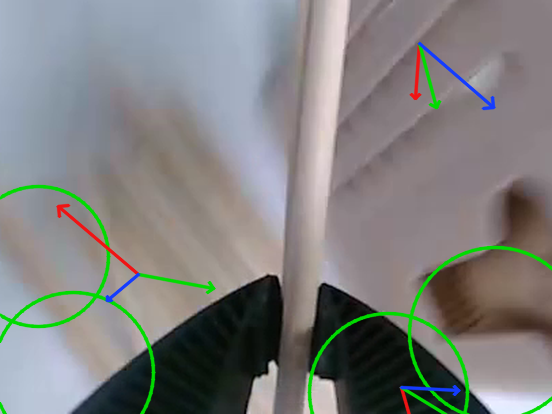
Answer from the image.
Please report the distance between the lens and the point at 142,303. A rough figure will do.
~22 cm
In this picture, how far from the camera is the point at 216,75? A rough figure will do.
~25 cm
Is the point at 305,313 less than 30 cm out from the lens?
yes
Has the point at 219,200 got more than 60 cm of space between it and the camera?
no
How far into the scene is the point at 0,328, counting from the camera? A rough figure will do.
~21 cm
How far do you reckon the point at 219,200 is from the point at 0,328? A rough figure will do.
~8 cm
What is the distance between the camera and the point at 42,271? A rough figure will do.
~22 cm
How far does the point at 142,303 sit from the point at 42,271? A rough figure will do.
~3 cm
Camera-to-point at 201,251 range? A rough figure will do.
~23 cm
